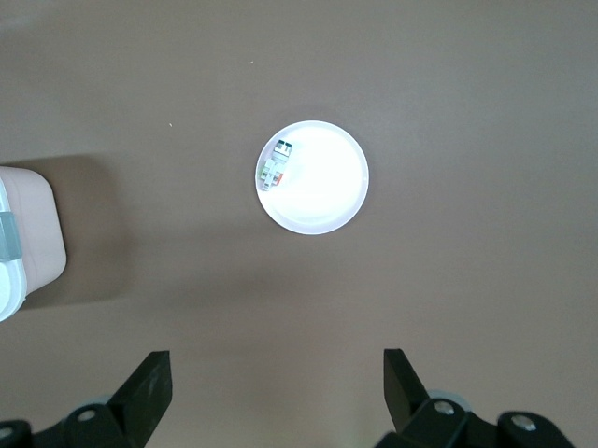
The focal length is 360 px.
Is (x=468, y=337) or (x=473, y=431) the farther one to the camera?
(x=468, y=337)

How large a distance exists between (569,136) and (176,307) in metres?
0.725

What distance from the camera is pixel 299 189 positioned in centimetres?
60.5

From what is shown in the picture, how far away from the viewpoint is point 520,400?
0.652 m

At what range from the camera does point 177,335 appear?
2.124 ft

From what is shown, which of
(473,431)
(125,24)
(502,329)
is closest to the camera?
(473,431)

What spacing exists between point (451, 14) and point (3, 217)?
711 millimetres

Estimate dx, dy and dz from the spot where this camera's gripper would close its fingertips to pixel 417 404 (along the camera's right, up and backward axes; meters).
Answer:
(0.047, 0.003, 0.051)

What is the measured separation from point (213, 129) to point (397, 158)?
1.009ft

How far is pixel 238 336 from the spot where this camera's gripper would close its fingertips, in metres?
0.512

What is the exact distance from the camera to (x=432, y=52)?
0.573 m

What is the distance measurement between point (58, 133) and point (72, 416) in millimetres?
640

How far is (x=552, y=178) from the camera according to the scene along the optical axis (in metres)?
0.596

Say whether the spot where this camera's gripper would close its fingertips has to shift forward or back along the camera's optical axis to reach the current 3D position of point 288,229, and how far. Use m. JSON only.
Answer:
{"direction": "forward", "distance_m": 0.442}

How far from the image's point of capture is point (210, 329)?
0.645 m

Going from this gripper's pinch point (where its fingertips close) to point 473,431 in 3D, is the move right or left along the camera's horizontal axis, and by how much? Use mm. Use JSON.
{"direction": "right", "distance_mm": 58}

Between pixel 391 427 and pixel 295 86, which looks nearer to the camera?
pixel 295 86

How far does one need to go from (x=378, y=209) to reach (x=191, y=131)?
33.9cm

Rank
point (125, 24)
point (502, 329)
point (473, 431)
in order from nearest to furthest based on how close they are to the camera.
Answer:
point (473, 431) < point (125, 24) < point (502, 329)

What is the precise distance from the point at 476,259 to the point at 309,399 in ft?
1.279

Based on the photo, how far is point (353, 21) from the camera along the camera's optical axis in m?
0.569

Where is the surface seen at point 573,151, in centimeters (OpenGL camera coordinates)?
(44.8, 12.2, -59.0)

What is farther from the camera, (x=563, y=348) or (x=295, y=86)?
(x=563, y=348)

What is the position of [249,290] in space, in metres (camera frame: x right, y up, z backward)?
(-0.090, -0.114, -0.634)

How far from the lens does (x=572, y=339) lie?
2.081 ft

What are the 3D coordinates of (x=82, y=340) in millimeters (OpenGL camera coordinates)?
(-398, -209, -652)

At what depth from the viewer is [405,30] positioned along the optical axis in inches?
22.40
